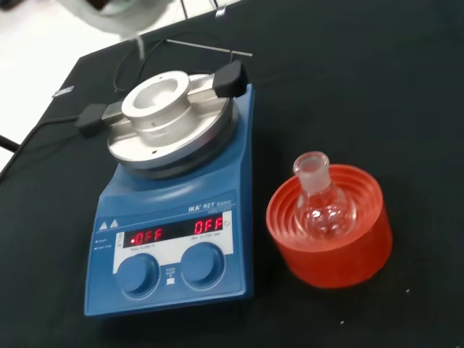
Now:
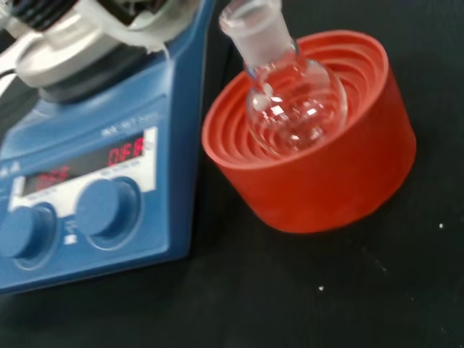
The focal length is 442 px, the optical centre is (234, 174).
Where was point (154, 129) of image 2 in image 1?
[230, 212]
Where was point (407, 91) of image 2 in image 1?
[385, 201]
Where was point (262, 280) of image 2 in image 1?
[303, 315]
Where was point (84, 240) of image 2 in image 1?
[182, 283]
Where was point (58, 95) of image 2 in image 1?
[145, 175]
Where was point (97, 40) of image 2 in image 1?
[187, 144]
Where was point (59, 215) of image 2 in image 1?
[160, 264]
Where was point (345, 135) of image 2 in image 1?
[360, 238]
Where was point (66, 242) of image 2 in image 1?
[167, 283]
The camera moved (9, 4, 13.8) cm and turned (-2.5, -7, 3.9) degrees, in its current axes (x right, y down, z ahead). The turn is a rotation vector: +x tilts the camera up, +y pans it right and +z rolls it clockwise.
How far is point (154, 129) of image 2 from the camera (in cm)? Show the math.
Same point in image 1: (230, 212)
Lens distortion: small
With the camera's turn undone = (230, 212) rotated by (2.5, 7, -3.9) degrees = (286, 191)
Parallax in x = 286 - 154 = 132 px
Pixels from centre = 286 - 234 = 52 px
Depth = (focal length · move right - pixels from centre · move ahead) / parallax = (442 · 9 - 52 · 13.8) / 132 = (3978 - 717.6) / 132 = 3260.4 / 132 = 24.7 cm
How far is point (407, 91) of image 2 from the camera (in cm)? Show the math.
Same point in image 1: (385, 201)
Lens distortion: small
With the camera's turn undone = (385, 201) rotated by (2.5, 7, -3.9) degrees = (449, 170)
Parallax in y = 170 - 91 = 79 px
Pixels from centre = 170 - 174 = -4 px
Depth = (focal length · move down - pixels from centre · move ahead) / parallax = (442 · 4 - (-4) · 13.8) / 79 = (1768 - (-55.2)) / 79 = 1823.2 / 79 = 23.1 cm
